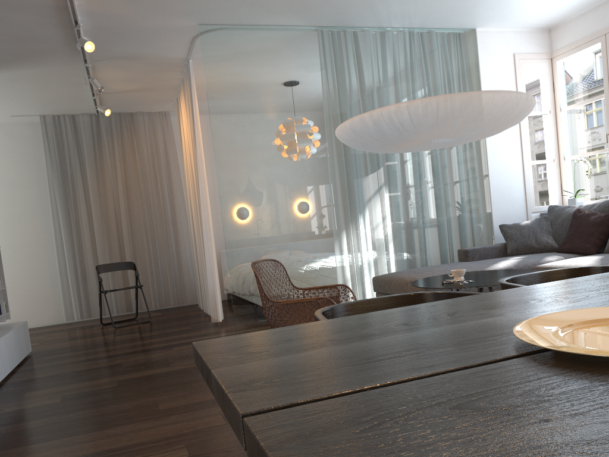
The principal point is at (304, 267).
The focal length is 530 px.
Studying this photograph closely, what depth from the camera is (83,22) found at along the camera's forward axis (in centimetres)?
429

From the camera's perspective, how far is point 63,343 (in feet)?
18.5

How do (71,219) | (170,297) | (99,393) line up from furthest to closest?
(170,297), (71,219), (99,393)

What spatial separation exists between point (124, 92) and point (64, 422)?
15.1 feet

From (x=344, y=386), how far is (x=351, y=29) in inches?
196

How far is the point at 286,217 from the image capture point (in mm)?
4885

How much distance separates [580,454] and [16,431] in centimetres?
307

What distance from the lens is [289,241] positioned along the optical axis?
193 inches

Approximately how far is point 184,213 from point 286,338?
6.70 metres

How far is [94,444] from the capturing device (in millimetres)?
2494

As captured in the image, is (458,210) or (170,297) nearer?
(458,210)

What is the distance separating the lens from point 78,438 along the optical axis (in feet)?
8.53

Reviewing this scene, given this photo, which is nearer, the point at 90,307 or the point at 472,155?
the point at 472,155

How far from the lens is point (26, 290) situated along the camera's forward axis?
7185mm

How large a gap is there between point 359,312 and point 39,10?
3.90 metres

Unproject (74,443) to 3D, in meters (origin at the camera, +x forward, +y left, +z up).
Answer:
(2.55, 1.11, -0.85)

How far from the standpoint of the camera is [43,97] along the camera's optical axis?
616 cm

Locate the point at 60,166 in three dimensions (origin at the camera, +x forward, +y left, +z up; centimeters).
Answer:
(694, 322, 134)

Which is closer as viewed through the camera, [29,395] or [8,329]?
[29,395]

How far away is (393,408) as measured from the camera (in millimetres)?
600

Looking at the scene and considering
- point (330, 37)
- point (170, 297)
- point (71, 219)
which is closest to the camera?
point (330, 37)

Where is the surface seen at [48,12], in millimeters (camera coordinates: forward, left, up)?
(4052, 1972, 1970)

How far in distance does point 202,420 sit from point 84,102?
528cm
